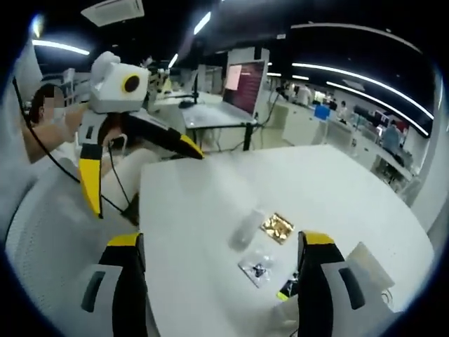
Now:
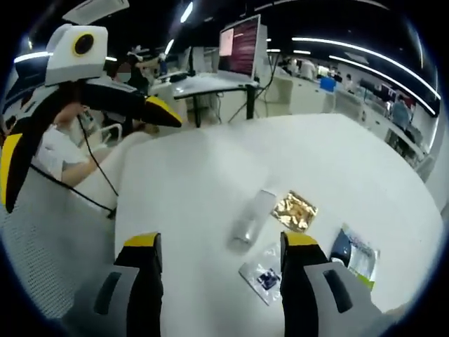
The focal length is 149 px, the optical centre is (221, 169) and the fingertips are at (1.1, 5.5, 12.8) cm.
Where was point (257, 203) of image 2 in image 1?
[251, 219]
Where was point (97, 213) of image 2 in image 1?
[114, 213]
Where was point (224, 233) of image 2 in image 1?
[226, 237]
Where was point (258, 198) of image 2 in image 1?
[251, 215]
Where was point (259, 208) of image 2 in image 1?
[252, 223]
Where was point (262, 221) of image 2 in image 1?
[253, 232]
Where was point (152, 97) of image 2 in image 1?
[183, 136]
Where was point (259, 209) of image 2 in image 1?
[252, 223]
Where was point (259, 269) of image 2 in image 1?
[252, 263]
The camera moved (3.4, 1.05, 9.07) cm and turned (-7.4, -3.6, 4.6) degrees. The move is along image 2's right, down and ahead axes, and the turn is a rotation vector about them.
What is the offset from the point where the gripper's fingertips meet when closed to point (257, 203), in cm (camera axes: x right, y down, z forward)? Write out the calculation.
In image 1: (251, 219)
Lens distortion: small
Corrected for the turn = (251, 219) rotated by (7.4, 3.6, -4.6) degrees = (263, 196)
Shift in y = 196 - 203 = -7 px, too small to triangulate
Depth by eye ≈ 19.6 cm
Right of the camera ≈ 4.9 cm
Down from the camera ≈ 4.7 cm
From the fingertips = (right, down, depth) - fingertips = (4.9, 4.7, 19.6) - (1.1, 5.5, 12.8) = (3.8, -0.8, 6.8) cm
Between the fingers? no
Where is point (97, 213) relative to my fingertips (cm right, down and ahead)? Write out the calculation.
In image 1: (114, 213)
Lens distortion: too large to triangulate
Depth by eye ≈ 17.6 cm
Right of the camera ≈ -20.9 cm
Down from the camera ≈ 7.5 cm
From the fingertips = (right, down, depth) - fingertips = (-20.9, 7.5, 17.6) - (1.1, 5.5, 12.8) = (-22.0, 2.0, 4.8) cm
Between the fingers? no
